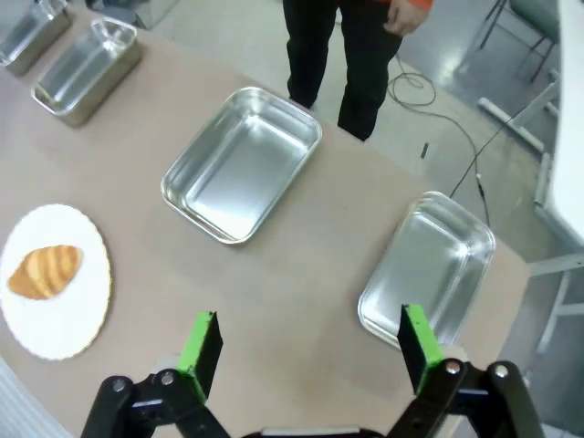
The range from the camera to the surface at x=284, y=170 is 0.427 metres.
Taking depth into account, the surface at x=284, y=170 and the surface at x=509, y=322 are 0.392 metres apart.
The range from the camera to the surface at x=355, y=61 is 0.903 metres.
